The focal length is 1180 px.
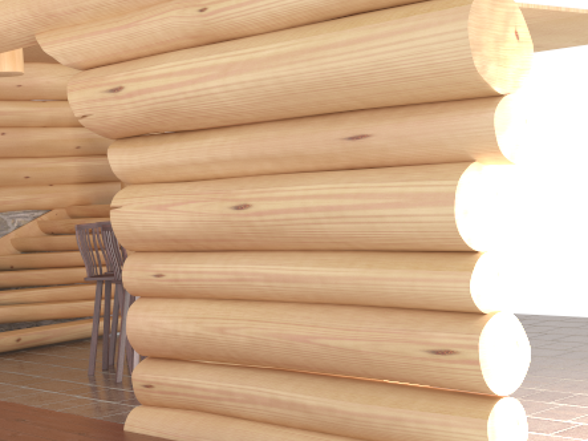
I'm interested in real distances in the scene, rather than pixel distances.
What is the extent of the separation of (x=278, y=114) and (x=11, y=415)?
10.9 ft

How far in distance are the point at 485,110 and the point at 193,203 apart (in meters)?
2.19

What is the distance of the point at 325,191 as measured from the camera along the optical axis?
6445 millimetres

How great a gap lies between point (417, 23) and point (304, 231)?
4.52 feet

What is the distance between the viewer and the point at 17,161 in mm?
13712

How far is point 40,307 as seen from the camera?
493 inches

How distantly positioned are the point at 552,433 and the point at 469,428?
4.74 feet

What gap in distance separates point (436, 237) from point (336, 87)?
39.7 inches

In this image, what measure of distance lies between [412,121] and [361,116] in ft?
1.31

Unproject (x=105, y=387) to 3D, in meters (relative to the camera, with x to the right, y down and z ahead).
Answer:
(-1.54, 1.36, 9.59)

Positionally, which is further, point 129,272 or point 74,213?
point 74,213

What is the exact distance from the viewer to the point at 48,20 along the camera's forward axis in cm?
842

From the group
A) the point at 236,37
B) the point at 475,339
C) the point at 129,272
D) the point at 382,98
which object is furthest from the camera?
the point at 129,272

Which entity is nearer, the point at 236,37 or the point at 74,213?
the point at 236,37

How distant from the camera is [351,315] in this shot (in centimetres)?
644

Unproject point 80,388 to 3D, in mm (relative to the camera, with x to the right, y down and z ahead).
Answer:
(-1747, 1372, 9582)

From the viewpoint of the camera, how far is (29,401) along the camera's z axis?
9.08 metres

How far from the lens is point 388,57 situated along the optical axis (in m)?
6.00

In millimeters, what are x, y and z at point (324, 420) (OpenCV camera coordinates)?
(168, 1107, 6569)

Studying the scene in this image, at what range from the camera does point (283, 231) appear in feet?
22.0

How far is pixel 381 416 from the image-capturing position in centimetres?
625

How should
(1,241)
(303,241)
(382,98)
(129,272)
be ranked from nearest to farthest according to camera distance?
1. (382,98)
2. (303,241)
3. (129,272)
4. (1,241)

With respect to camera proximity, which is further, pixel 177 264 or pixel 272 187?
pixel 177 264
